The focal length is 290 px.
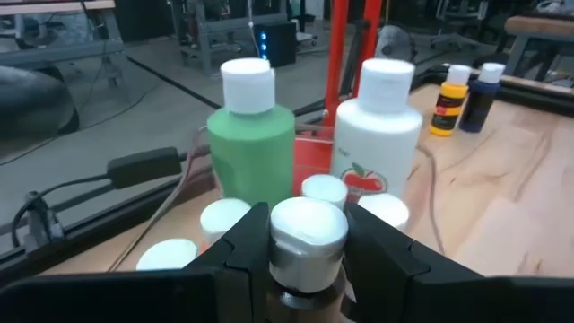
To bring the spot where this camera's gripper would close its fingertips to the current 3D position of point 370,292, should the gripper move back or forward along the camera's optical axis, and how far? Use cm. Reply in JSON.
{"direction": "back", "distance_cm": 3.2}

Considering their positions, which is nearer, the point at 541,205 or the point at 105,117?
the point at 541,205

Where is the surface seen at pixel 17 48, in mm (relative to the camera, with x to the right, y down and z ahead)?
(-2040, -867, 2163)

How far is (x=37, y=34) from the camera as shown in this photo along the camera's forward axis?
7.377ft

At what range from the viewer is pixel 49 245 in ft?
0.77

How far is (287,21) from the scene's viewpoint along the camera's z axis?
3.64 metres

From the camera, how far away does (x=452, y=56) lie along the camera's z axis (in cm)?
381.7

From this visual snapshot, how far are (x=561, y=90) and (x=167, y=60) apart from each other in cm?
426.2

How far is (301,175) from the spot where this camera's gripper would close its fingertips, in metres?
0.20

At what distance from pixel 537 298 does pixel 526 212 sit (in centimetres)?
34.6

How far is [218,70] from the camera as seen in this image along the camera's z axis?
3.52 m

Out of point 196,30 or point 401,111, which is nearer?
point 401,111

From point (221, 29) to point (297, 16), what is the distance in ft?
6.28

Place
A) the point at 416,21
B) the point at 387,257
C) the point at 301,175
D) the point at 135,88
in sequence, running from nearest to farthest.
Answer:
the point at 387,257 < the point at 301,175 < the point at 135,88 < the point at 416,21

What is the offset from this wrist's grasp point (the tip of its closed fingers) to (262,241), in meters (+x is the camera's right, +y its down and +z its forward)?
(-0.017, 0.001, -0.036)

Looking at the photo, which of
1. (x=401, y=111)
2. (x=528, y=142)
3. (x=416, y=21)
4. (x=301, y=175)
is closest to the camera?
(x=401, y=111)

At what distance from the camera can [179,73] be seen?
137.62 inches

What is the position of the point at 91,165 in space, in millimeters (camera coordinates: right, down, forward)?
(-1282, 8, 1873)

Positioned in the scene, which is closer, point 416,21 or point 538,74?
point 538,74

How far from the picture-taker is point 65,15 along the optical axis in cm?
231.6

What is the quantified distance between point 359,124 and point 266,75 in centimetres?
5.6

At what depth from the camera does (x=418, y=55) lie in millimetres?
3929

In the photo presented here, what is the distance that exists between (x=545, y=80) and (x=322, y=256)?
3.18 metres

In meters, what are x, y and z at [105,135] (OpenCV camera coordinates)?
(-1.413, -0.225, 2.218)

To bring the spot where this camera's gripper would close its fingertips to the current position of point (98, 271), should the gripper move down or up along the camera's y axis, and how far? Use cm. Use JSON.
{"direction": "down", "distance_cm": 7.1}

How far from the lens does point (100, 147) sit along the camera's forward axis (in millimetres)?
2065

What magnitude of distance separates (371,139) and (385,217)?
0.04 m
